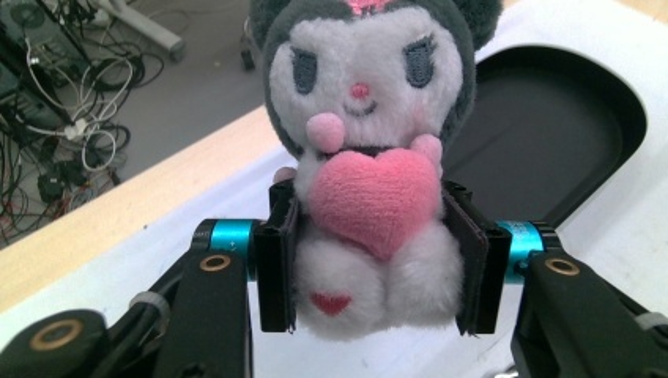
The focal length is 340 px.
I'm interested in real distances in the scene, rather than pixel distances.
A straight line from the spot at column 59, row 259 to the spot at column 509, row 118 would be 44 cm long.
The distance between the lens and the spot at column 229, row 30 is 143 cm.
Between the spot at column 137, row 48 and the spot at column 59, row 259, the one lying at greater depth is the spot at column 137, row 48.
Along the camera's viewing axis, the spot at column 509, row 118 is 34 cm out.
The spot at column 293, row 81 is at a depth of 7 cm.
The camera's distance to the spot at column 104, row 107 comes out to 122 cm.
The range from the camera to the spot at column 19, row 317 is 26 cm.
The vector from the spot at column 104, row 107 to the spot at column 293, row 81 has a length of 144 cm.
